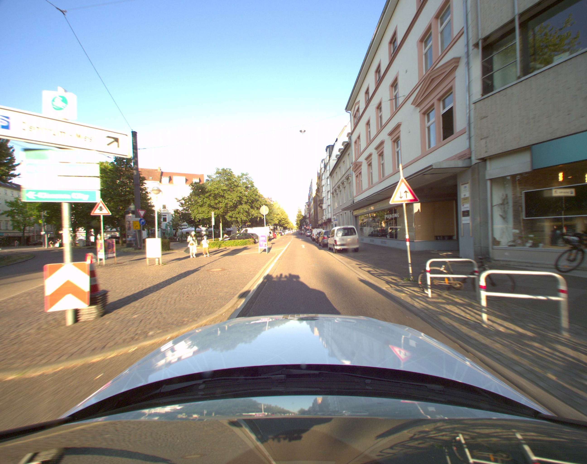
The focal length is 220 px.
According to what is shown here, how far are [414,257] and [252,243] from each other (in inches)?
737

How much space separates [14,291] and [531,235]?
15.6m

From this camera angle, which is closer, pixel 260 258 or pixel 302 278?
pixel 302 278

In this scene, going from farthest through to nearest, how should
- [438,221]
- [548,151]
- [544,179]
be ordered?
1. [438,221]
2. [544,179]
3. [548,151]

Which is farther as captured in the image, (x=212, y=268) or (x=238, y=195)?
(x=238, y=195)

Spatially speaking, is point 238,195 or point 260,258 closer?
point 260,258

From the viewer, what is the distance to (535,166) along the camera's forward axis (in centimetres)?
634

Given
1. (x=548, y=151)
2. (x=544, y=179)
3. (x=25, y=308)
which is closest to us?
(x=25, y=308)

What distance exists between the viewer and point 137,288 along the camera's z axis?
20.1 feet

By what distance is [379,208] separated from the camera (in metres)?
17.5

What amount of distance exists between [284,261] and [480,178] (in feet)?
29.1

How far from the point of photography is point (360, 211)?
2264 cm

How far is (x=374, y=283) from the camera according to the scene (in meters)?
6.35

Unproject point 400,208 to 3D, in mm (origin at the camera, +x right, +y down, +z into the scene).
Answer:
(6826, -1438, 14553)

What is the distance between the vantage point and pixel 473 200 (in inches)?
329

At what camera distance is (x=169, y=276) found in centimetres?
770

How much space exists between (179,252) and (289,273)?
47.1 ft

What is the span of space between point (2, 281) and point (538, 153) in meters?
18.6

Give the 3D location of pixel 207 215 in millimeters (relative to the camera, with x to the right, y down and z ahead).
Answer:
(-10261, -1739, 24981)

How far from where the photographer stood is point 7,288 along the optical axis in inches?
268

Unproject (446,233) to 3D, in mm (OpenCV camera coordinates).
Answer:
(8317, 149, 12252)

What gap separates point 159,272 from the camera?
27.8 ft

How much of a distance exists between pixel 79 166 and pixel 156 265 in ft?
25.0
